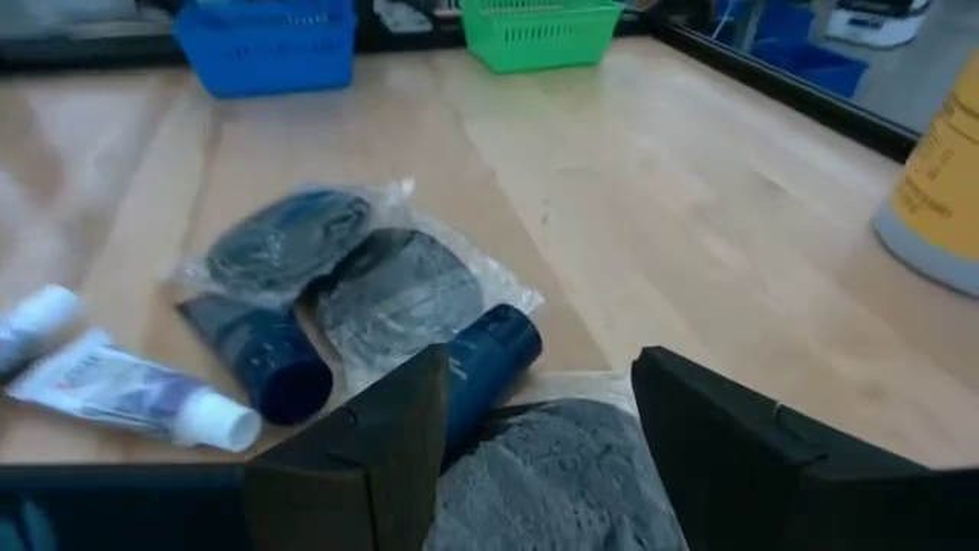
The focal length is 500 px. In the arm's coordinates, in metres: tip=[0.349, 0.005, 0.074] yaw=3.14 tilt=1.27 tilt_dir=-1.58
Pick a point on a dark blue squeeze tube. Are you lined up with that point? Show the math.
Dark blue squeeze tube: at (253, 337)
Where the gripper would land if lowered straight down: (529, 521)
Gap right in the image ≈ -0.103 m
Gap up in the image ≈ 0.064 m
Image right, in the arm's axes = (cos(yaw), sin(yaw)) = (cos(3.14), sin(3.14)) = (-1.000, 0.002)
Image up, in the arm's axes = (-sin(yaw), cos(yaw)) = (-0.002, -1.000)
Move = gap right × image right + gap up × image up = -0.103 × (-1.000, 0.002) + 0.064 × (-0.002, -1.000) = (0.103, -0.064) m
Goal = tip + move = (0.349, 0.005) + (0.103, -0.064) = (0.452, -0.059) m
Length of the move = √(0.103² + (-0.064)²) = 0.121 m
Lined up (within 0.02 m)? 0.121 ≥ 0.02, so no
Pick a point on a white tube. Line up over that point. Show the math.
White tube: at (97, 383)
Where the gripper would land if lowered straight down: (529, 521)
Gap right in the image ≈ -0.154 m
Gap up in the image ≈ 0.045 m
Image right, in the arm's axes = (cos(yaw), sin(yaw)) = (cos(3.14), sin(3.14)) = (-1.000, 0.002)
Image up, in the arm's axes = (-sin(yaw), cos(yaw)) = (-0.002, -1.000)
Move = gap right × image right + gap up × image up = -0.154 × (-1.000, 0.002) + 0.045 × (-0.002, -1.000) = (0.154, -0.045) m
Goal = tip + move = (0.349, 0.005) + (0.154, -0.045) = (0.503, -0.040) m
Length of the move = √(0.154² + (-0.045)²) = 0.160 m
Lined up to begin with (within 0.02 m)? 0.160 ≥ 0.02, so no
